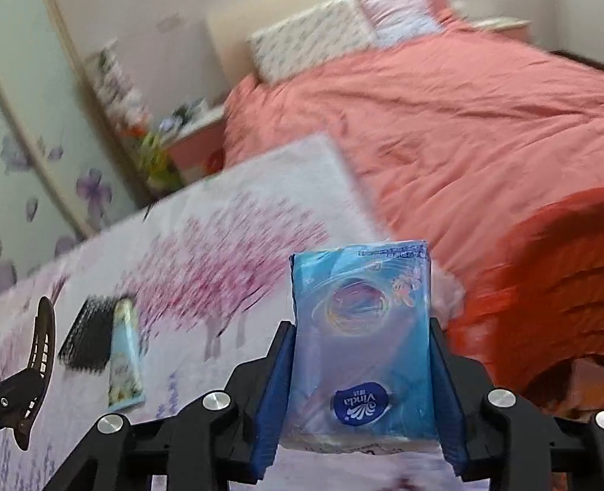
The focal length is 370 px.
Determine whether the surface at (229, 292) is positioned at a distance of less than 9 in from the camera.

No.

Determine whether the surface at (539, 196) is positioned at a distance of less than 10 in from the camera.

No.

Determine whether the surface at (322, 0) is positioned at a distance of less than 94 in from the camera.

Yes.

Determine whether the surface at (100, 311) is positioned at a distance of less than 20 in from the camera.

Yes.

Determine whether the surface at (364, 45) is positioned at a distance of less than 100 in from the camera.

Yes.

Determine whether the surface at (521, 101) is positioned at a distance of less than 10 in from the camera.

No.

